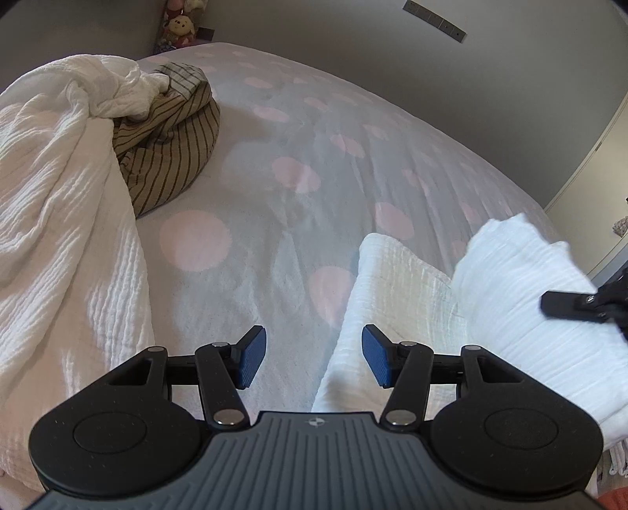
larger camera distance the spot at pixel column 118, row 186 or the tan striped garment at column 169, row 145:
The tan striped garment at column 169, row 145
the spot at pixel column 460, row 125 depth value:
1703 mm
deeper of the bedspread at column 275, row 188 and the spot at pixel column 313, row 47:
The spot at pixel column 313, row 47
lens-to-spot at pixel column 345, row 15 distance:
1309 mm
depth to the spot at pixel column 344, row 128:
570 mm
